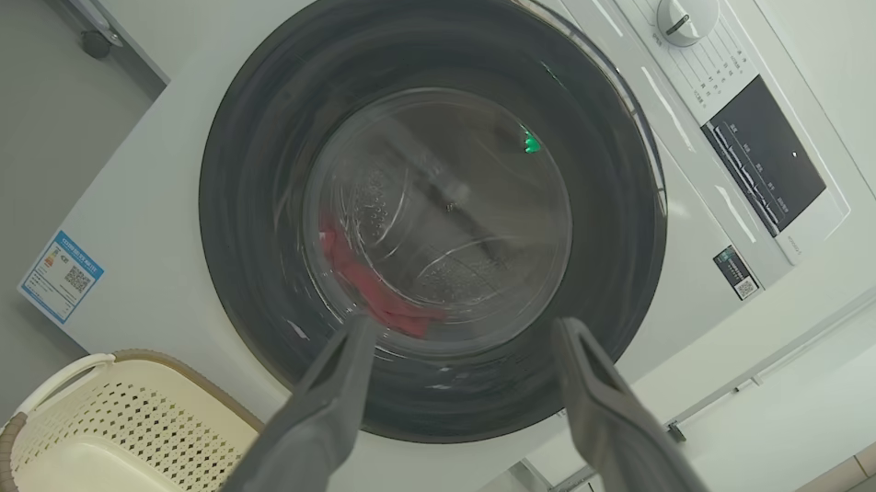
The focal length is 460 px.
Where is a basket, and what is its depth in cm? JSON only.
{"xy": [121, 444], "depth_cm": 46.7}
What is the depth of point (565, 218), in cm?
44.4
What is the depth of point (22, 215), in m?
0.551
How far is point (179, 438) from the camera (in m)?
0.476
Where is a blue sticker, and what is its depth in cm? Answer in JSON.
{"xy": [63, 276], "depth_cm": 46.6}
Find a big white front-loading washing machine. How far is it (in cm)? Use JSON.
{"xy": [473, 145], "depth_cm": 45.7}
